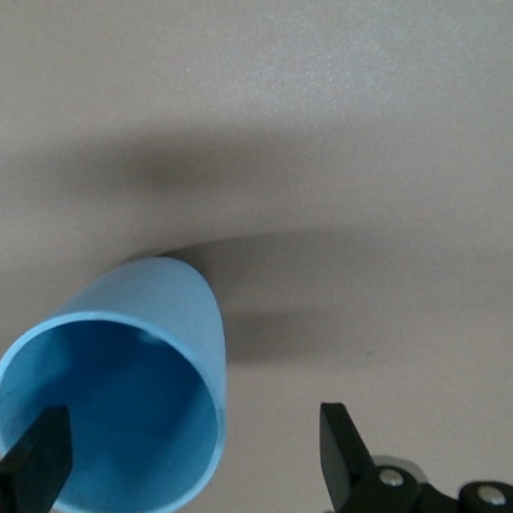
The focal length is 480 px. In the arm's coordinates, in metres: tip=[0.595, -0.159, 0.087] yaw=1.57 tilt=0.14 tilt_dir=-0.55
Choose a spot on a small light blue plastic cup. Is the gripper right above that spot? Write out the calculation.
Small light blue plastic cup: pixel (131, 353)
Going straight down, the gripper lands at: (217, 312)
Gap right in the picture ≈ -0.047 m
Gap up in the picture ≈ -0.021 m
Picture right, in the arm's axes = (cos(yaw), sin(yaw)) = (cos(1.57), sin(1.57)) = (0.001, 1.000)
Picture up, in the arm's axes = (-sin(yaw), cos(yaw)) = (-1.000, 0.001)
Move = gap right × picture right + gap up × picture up = -0.047 × (0.001, 1.000) + (-0.021) × (-1.000, 0.001) = (0.021, -0.047) m
New position = tip + move = (0.595, -0.159) + (0.021, -0.047) = (0.616, -0.206) m
Distance to move = √(0.021² + (-0.047)²) = 0.051 m
Lined up (within 0.02 m)? 0.051 ≥ 0.02, so no
